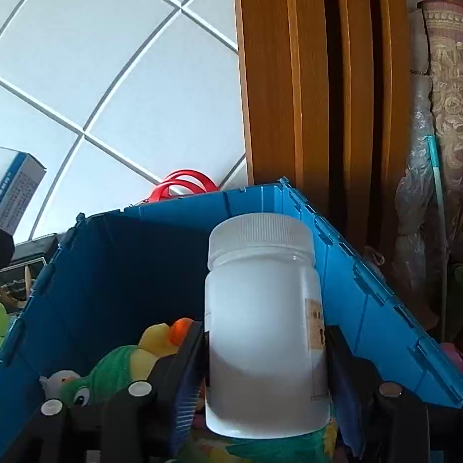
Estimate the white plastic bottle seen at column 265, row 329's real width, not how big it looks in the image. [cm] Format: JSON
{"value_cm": 4.2}
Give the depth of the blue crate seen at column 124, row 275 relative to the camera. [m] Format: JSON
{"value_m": 0.580}
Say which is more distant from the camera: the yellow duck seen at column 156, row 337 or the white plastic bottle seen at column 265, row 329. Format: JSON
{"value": "yellow duck"}
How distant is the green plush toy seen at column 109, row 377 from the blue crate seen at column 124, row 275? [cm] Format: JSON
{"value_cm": 37.5}
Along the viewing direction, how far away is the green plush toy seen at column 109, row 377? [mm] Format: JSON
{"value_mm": 240}
